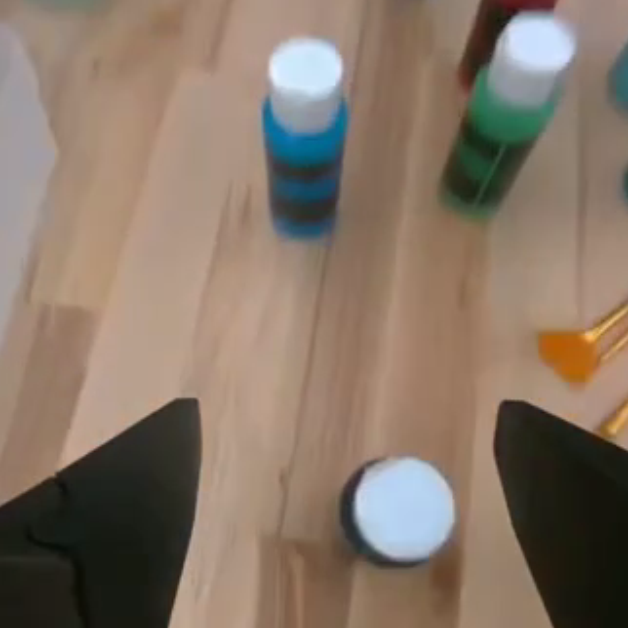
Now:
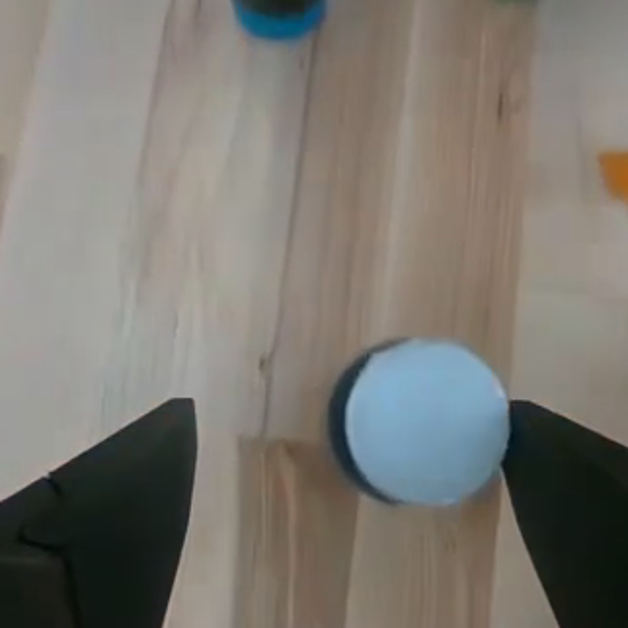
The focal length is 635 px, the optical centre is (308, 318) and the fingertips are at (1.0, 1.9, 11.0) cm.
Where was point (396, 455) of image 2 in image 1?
[389, 526]
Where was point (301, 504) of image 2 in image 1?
[306, 590]
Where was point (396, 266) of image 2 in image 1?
[385, 406]
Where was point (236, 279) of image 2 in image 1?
[264, 413]
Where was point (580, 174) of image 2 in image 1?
[520, 346]
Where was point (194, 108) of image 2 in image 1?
[237, 288]
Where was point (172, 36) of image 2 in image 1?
[224, 234]
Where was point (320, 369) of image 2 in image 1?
[326, 483]
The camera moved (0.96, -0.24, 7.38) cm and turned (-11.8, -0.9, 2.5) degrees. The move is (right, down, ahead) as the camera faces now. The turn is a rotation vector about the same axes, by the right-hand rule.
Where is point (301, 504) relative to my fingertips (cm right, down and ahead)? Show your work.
Match in image 1: (306, 590)
Lens distortion: small
With the camera's turn undone = (306, 590) rotated by (11.8, 0.9, -2.5) degrees = (324, 446)
Shift in y = 446 − 504 = -58 px
Pixels from centre = 446 − 318 = 128 px
Depth = (focal length × move down − pixels from centre × move ahead) ÷ shift = (635 × (-0.24) − 128 × 7.38) ÷ (-58) = (-152.4 − 944.64) ÷ (-58) = -1097.04 ÷ (-58) = 18.9 cm
Right of the camera = (x − centre x) × depth ÷ focal length = (301 − 308) × 18.9 ÷ 635 = -0.2 cm
Down from the camera = (y − centre y) × depth ÷ focal length = (504 − 318) × 18.9 ÷ 635 = 5.5 cm
Offset = (right, down, depth) − fingertips = (-0.2, 5.5, 18.9) − (1.0, 1.9, 11.0) = (-1.2, 3.6, 7.9) cm
Would closing now pinch that exact spot? no
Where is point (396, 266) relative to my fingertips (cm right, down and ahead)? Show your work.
Match in image 1: (385, 406)
Lens distortion: small
With the camera's turn undone = (385, 406) rotated by (11.8, 0.9, -2.5) degrees = (396, 271)
Shift in y = 271 − 266 = 5 px, too small to triangulate
Depth by eye ≈ 21.0 cm
Right of the camera = (x − centre x) × depth ÷ focal length = (396 − 308) × 21.0 ÷ 635 = 2.9 cm
Down from the camera = (y − centre y) × depth ÷ focal length = (266 − 318) × 21.0 ÷ 635 = -1.7 cm
Offset = (right, down, depth) − fingertips = (2.9, -1.7, 21.0) − (1.0, 1.9, 11.0) = (1.9, -3.6, 10.0) cm
Would closing now pinch that exact spot? no
